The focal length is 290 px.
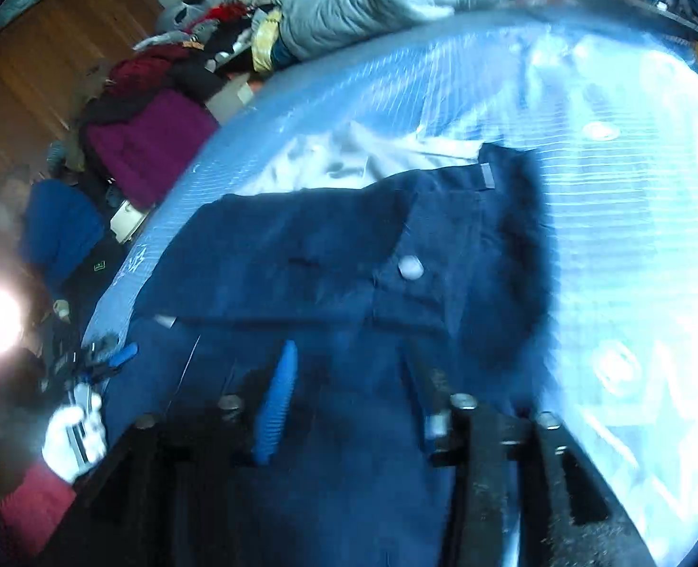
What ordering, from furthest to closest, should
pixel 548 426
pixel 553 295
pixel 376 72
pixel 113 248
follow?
pixel 113 248, pixel 376 72, pixel 553 295, pixel 548 426

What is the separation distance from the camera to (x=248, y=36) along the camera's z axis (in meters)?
0.972

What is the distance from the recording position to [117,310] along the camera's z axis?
1.507 ft

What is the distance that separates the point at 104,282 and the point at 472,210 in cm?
110.8

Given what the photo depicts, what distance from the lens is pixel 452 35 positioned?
1.692 feet

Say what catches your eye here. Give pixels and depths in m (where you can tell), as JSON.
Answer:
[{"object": "white garment", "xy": [349, 160]}, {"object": "pale button", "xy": [410, 267], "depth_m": 0.197}]

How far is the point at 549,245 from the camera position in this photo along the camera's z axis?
166 millimetres

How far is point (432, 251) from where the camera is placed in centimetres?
19.9

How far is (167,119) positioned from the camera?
2.968ft

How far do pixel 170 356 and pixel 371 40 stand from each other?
109.5 cm

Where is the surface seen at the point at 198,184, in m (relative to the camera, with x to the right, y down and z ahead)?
(-0.360, -0.236, 0.606)

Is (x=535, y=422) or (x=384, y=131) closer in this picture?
(x=535, y=422)

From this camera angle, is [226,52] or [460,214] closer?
[460,214]

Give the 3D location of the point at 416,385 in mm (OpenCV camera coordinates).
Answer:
(21, 32, 87)

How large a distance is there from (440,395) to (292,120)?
0.622 m

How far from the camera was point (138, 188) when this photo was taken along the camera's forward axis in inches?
33.44

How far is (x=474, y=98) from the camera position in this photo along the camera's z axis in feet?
1.067

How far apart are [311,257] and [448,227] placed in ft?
0.383
